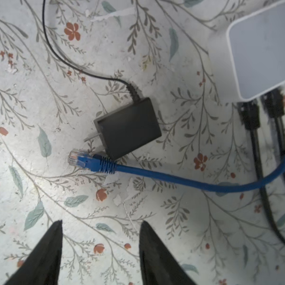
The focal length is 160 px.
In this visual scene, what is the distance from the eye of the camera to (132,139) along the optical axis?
5.42 inches

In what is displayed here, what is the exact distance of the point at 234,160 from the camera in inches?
8.73

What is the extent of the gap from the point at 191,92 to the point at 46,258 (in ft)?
0.586

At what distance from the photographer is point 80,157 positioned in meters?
0.134

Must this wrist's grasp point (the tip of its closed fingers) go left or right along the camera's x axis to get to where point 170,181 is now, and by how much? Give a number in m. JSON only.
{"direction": "right", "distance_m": 0.052}

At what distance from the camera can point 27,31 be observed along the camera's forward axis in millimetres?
110

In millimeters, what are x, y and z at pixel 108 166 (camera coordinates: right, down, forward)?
(-32, 21, 142)

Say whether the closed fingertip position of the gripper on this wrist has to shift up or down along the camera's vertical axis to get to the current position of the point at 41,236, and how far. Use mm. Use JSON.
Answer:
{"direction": "down", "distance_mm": 38}

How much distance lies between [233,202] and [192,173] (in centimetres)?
7.2

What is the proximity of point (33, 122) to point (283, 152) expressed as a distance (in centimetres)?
27.6

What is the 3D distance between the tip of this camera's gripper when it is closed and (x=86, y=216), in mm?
74

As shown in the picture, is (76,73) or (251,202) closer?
(76,73)

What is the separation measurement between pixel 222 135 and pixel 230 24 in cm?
10.1

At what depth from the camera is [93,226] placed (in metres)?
0.160

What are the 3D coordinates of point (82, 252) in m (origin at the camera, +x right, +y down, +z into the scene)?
(-0.063, 0.109, 0.159)

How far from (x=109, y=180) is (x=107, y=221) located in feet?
0.139

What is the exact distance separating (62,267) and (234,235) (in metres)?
0.212

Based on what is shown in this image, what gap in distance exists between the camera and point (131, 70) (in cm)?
15.3

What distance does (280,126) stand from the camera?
22.1 cm

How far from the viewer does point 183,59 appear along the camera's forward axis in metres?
0.174

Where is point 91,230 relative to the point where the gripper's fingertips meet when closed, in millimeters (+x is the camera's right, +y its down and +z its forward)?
(-28, 37, 68)

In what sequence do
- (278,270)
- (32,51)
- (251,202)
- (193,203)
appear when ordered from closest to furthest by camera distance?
(32,51)
(193,203)
(251,202)
(278,270)

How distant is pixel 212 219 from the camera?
0.731 feet

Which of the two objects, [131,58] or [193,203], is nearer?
[131,58]

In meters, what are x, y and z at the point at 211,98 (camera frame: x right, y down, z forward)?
(0.069, -0.045, 0.195)

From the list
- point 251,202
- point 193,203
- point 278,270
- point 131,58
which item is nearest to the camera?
point 131,58

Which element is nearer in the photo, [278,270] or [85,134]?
[85,134]
